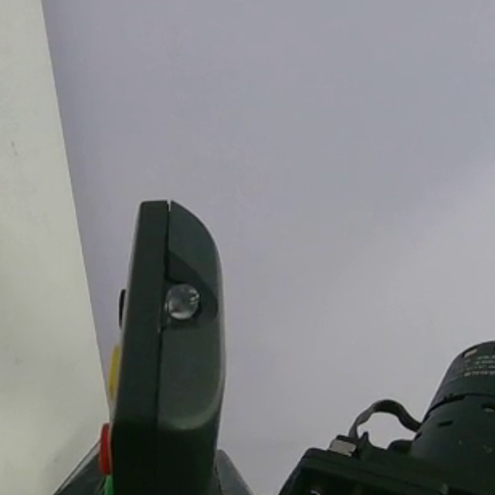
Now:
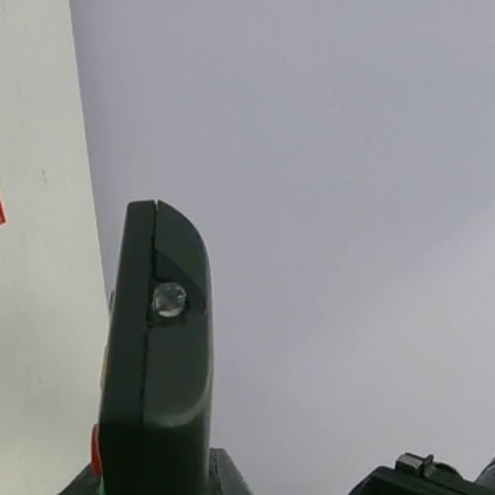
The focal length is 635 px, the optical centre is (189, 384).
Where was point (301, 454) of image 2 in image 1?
[287, 424]
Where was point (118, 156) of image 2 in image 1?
[92, 125]
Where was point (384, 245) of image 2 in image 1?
[367, 210]
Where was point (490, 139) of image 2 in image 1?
[473, 98]
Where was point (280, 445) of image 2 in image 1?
[266, 417]
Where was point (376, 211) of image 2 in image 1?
[358, 176]
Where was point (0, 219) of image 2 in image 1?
out of view
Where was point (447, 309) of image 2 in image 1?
[431, 274]
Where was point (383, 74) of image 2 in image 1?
[363, 33]
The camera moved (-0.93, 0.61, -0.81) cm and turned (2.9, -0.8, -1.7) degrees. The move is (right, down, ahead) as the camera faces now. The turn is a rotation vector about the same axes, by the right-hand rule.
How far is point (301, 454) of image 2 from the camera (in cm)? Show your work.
Same point in image 1: (287, 424)
Lens distortion: small
Without the rotation = (287, 424) rotated by (-2.9, 0.8, 1.7) degrees = (295, 460)
Disparity in x = 295 − 301 = -6 px, too small to triangulate
Estimated depth ≈ 84.3 cm
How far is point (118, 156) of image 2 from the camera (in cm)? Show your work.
Same point in image 1: (92, 125)
Lens distortion: small
Without the rotation = (92, 125) rotated by (-2.9, 0.8, 1.7) degrees = (110, 160)
Disparity in x = 110 − 118 = -8 px, too small to triangulate
Estimated depth ≈ 80.9 cm
